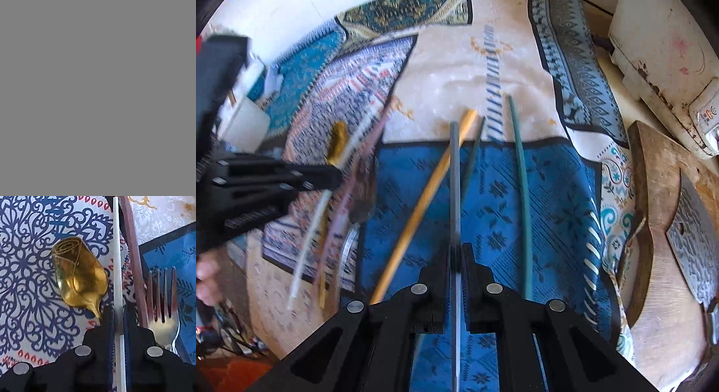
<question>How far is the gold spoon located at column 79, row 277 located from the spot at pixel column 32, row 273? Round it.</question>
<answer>0.04 metres</answer>
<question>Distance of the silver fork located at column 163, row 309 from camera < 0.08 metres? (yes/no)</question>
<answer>no</answer>
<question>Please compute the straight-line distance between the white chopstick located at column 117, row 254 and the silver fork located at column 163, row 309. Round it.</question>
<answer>0.05 metres</answer>
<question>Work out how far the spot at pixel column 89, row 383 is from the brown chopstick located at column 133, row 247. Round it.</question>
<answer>0.10 metres</answer>
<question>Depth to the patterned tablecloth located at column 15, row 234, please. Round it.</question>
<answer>0.14 metres</answer>
